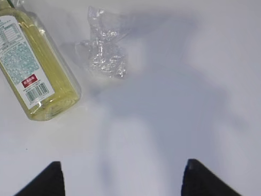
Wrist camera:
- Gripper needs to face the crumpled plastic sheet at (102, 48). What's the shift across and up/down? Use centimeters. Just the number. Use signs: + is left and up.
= [+2.0, +0.6]
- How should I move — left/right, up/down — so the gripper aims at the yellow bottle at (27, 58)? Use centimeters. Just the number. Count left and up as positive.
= [+10.6, +0.3]
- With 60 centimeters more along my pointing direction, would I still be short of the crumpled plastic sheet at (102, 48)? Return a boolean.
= False
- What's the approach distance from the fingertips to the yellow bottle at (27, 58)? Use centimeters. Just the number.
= 21.0
